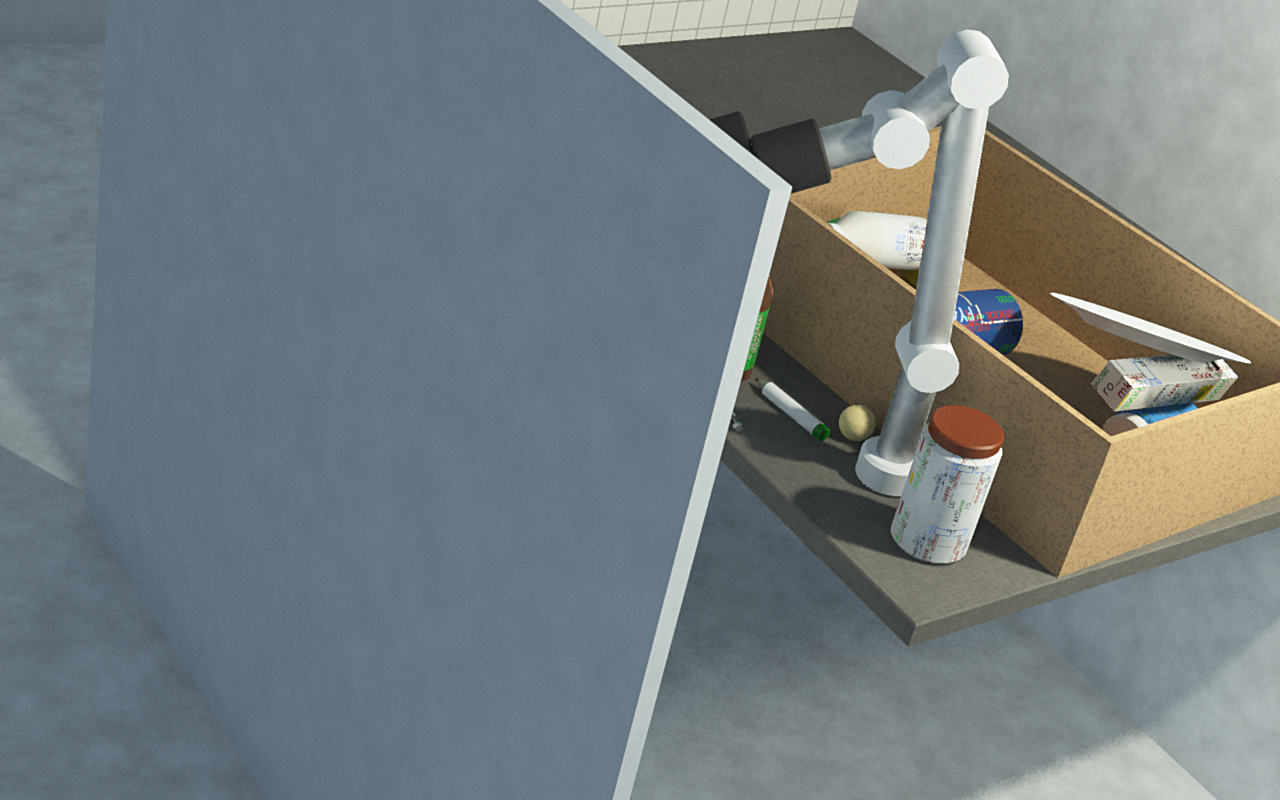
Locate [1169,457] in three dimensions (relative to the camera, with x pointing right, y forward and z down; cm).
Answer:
(54.1, 196.3, 5.9)

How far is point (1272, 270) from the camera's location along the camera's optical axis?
2540 mm

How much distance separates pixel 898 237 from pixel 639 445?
772mm

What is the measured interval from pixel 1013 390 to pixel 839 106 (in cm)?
99.7

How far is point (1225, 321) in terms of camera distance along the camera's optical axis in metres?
2.209

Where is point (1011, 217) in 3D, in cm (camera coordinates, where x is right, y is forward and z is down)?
(47.2, 243.7, -23.2)

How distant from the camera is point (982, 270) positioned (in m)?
2.495

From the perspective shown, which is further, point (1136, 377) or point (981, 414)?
point (1136, 377)

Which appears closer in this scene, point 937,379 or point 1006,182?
point 937,379

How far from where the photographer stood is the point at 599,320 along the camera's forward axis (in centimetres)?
159.3

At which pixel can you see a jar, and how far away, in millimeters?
(947,484), 1883 millimeters

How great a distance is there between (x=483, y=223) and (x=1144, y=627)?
1504mm

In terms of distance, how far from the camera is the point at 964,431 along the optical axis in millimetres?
1880

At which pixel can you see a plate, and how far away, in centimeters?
[1147,336], 203.3 centimeters

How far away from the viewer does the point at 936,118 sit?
179.3 cm

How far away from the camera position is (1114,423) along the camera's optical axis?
6.992ft

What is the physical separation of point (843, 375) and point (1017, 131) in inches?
34.36

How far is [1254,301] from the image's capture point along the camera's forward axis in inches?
101.28

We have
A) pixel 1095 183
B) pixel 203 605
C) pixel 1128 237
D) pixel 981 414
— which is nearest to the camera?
pixel 981 414
